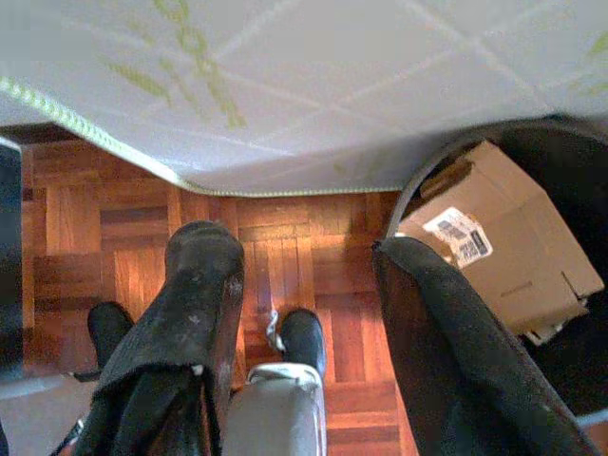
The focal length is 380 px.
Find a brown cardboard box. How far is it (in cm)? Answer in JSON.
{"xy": [499, 237], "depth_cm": 43.3}
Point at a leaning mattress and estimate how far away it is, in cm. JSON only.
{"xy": [313, 85], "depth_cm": 24.0}
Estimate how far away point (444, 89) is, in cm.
25.6
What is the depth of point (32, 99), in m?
0.237
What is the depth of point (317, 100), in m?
0.261
